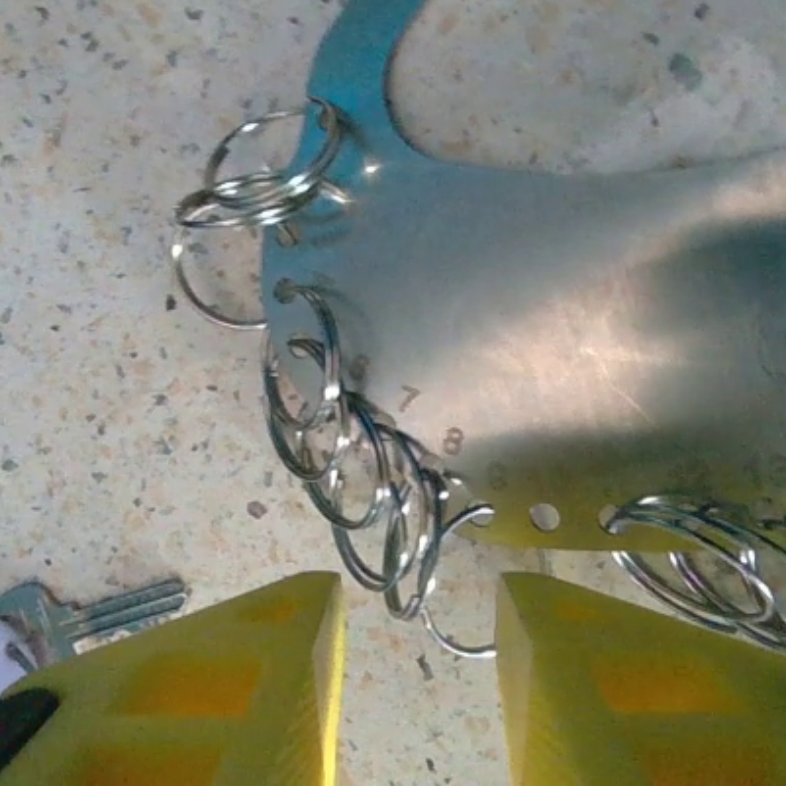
### On which side of the silvery key at (98,610), left or right as the camera sees it, should a brace go so it doesn't tip when the gripper pushes it sideways? Answer in JSON.
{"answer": "left"}

### With x increasing rightward, is the step dx from the image centre to the metal plate at (602,338) positive? Answer in JSON.
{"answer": "yes"}

